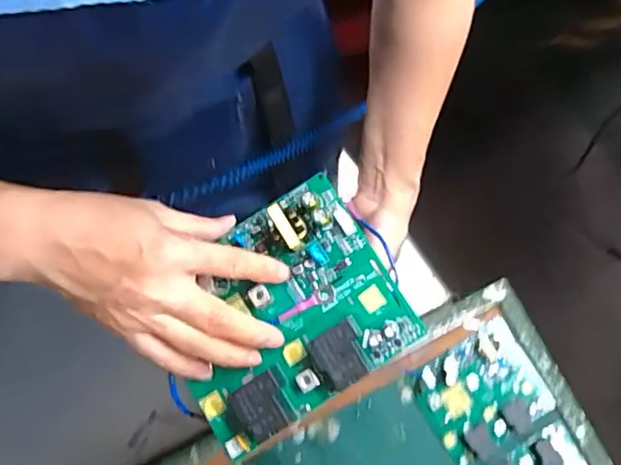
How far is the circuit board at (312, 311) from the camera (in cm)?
31.6
